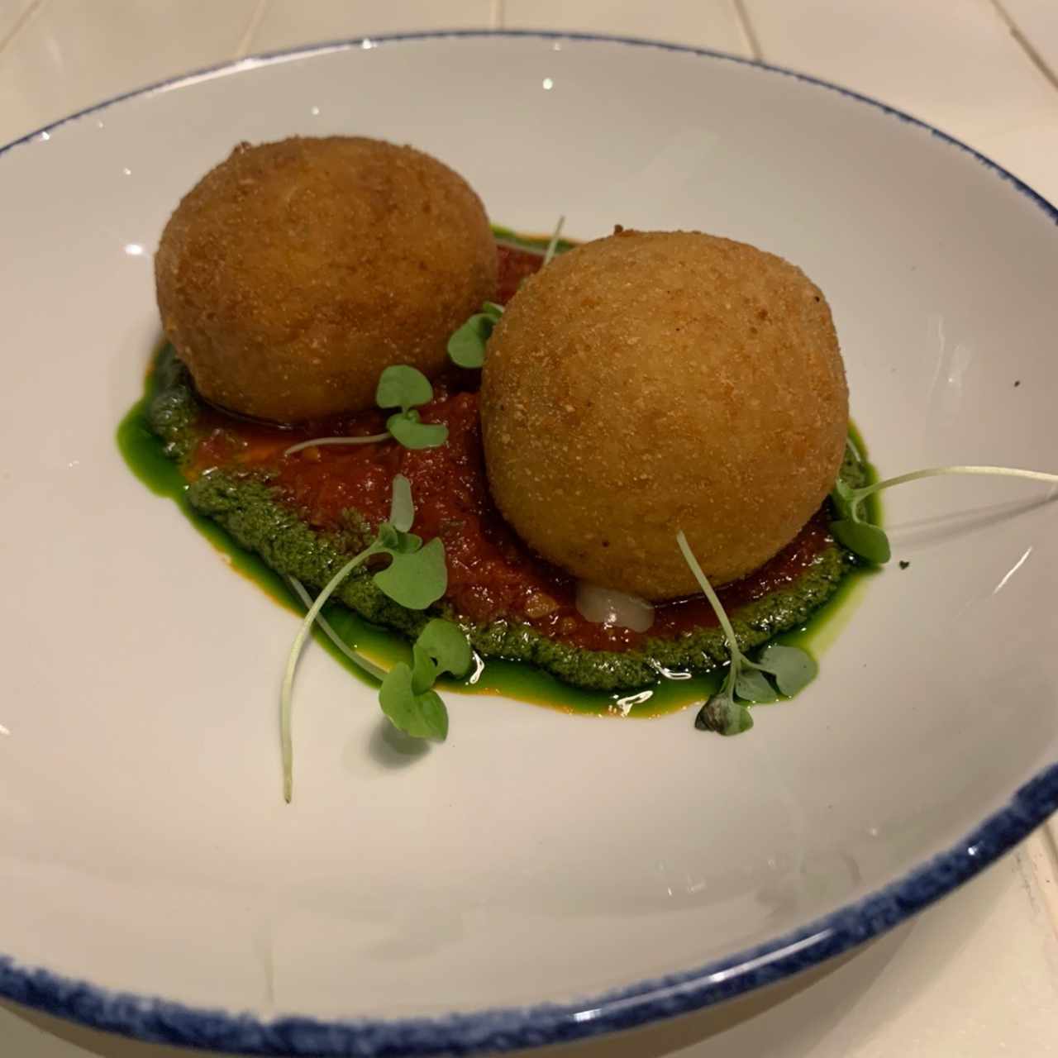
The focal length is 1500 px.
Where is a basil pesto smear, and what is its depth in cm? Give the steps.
Pixel: (498, 642)
Opposite edges: (128, 463), (811, 642)
Apparent size = √((811 - 128)² + (642 - 463)²) = 706 px
Actual size ≈ 11.1 cm
Distance = focal length × actual size / apparent size = 1500 × 11.1 / 706 = 23.6 cm
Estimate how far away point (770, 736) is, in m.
0.215
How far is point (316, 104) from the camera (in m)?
0.313
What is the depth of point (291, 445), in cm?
26.3
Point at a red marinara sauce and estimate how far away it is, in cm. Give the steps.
Pixel: (464, 508)
Opposite edges: (204, 412), (781, 588)
Apparent size = √((781 - 204)² + (588 - 412)²) = 603 px
Actual size ≈ 9.9 cm
Distance = focal length × actual size / apparent size = 1500 × 9.9 / 603 = 24.6 cm
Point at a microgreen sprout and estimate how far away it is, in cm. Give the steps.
Pixel: (397, 582)
Opposite edges: (283, 794), (410, 487)
Apparent size = √((410 - 283)² + (794 - 487)²) = 332 px
Actual size ≈ 5.2 cm
Distance = focal length × actual size / apparent size = 1500 × 5.2 / 332 = 23.5 cm
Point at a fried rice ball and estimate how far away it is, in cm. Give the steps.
Pixel: (661, 411)
Opposite edges: (499, 509), (826, 306)
Apparent size = √((826 - 499)² + (509 - 306)²) = 385 px
Actual size ≈ 5.7 cm
Distance = focal length × actual size / apparent size = 1500 × 5.7 / 385 = 22.2 cm
